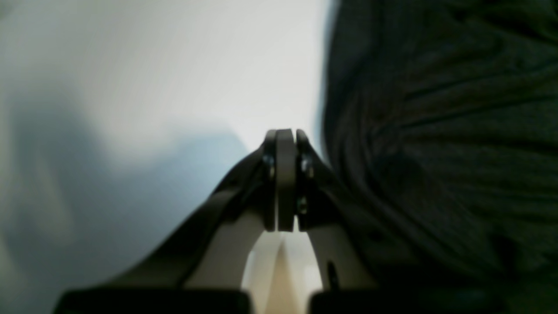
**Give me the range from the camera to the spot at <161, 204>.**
5 in

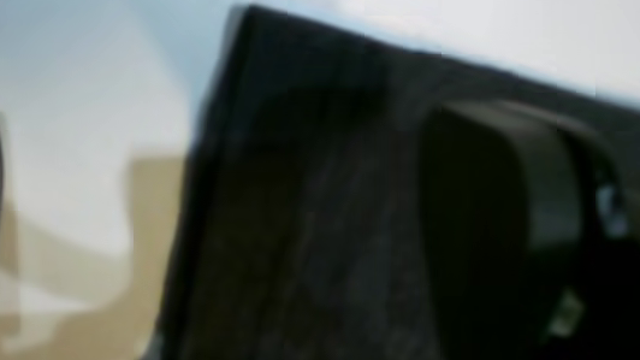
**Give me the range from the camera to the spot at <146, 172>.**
5 in

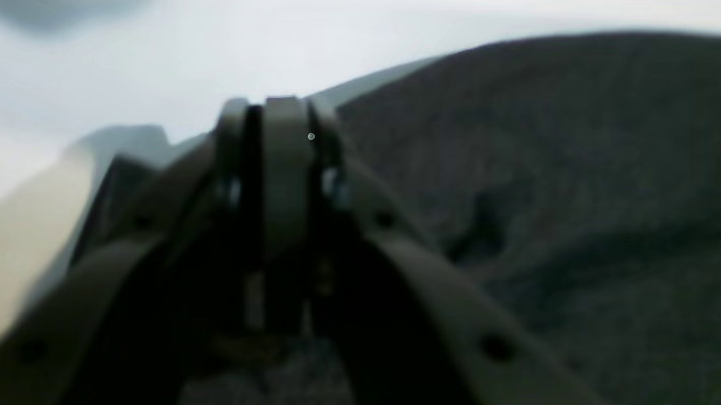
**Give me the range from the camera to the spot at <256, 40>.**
7 in

